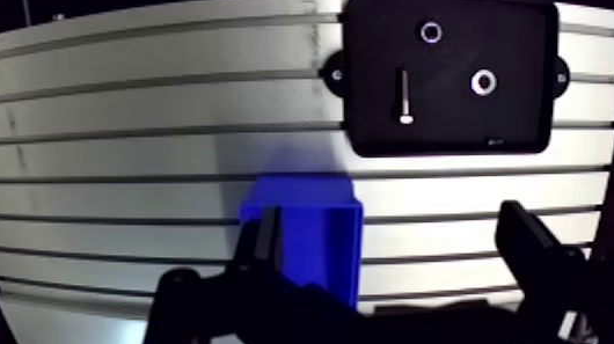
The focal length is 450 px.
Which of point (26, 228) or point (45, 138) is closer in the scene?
point (45, 138)

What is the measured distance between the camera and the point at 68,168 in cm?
44.1

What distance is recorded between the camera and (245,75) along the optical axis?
1.324 ft

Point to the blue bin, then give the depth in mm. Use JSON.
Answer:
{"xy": [309, 225], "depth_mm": 449}

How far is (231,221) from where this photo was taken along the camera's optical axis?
0.462 metres

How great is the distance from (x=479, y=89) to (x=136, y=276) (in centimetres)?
42.5

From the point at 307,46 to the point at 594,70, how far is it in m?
0.294

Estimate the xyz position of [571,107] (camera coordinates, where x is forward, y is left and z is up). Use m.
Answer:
(0.393, -0.270, 0.065)

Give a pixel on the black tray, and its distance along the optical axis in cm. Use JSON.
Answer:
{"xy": [452, 132], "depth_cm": 40.6}

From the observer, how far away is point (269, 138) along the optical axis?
1.378 feet

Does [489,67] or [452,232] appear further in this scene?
[452,232]

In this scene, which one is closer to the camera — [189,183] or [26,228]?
[189,183]

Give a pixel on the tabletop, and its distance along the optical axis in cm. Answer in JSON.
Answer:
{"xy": [115, 103], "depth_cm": 41.2}

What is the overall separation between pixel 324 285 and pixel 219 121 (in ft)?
0.690

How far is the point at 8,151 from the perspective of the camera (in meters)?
0.437

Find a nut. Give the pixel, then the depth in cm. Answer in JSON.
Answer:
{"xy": [430, 31], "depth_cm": 37.0}

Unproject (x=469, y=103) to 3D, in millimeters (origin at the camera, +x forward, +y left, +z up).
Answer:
(394, -152, 64)

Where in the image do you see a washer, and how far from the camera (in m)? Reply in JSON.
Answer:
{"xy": [482, 81], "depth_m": 0.386}

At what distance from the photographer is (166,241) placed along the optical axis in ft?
1.536

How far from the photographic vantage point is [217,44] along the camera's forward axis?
1.275ft

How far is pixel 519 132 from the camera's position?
402 millimetres

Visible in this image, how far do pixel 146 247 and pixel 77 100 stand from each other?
0.179m
